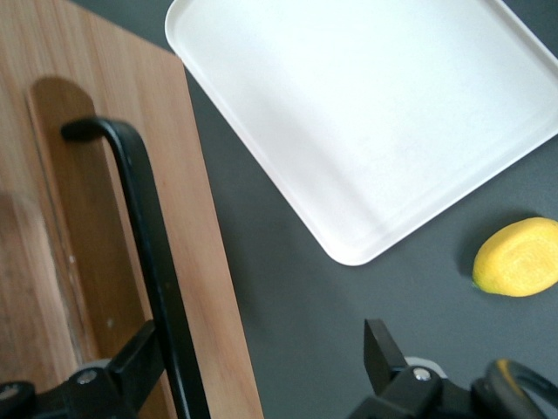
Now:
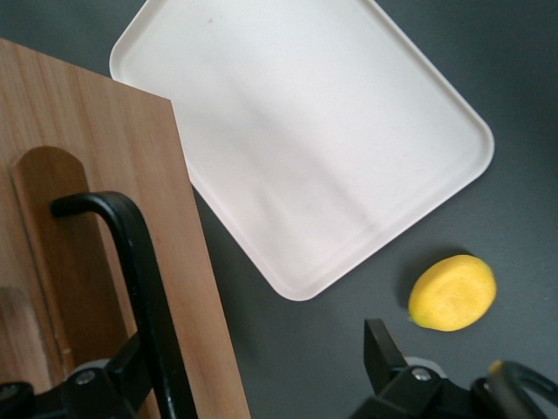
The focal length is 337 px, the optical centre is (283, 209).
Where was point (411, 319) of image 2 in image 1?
[475, 284]
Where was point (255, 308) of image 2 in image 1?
[306, 273]
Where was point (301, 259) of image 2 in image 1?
[357, 222]
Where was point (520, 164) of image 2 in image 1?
out of view
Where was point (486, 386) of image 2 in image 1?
on the gripper
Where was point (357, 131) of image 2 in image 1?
[424, 87]
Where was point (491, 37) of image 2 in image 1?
out of view
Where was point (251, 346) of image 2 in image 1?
[301, 311]
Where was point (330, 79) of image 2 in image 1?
[397, 33]
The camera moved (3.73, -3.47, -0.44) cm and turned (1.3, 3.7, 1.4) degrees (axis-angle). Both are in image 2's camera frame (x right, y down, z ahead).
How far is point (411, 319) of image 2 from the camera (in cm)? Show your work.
Match in image 1: (475, 284)
Lens distortion: small
Without the rotation = (475, 284) rotated by (-1.3, -3.7, -1.4) degrees = (450, 285)
Parallax in x = 450 − 411 = 39 px
Pixels from centre = 450 − 283 = 167 px
Depth = (focal length × move right − pixels from centre × move ahead) ÷ parallax = (337 × 3.73 − 167 × (-0.44)) ÷ 39 = (1257.01 − (-73.48)) ÷ 39 = 1330.49 ÷ 39 = 34.1 cm
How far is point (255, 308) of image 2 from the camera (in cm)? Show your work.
Match in image 1: (306, 273)
Lens distortion: small
Without the rotation = (306, 273) rotated by (-1.3, -3.7, -1.4) degrees = (286, 280)
Parallax in x = 286 − 255 = 31 px
Pixels from centre = 286 − 283 = 3 px
Depth = (focal length × move right − pixels from centre × move ahead) ÷ parallax = (337 × 3.73 − 3 × (-0.44)) ÷ 31 = (1257.01 − (-1.32)) ÷ 31 = 1258.33 ÷ 31 = 40.6 cm
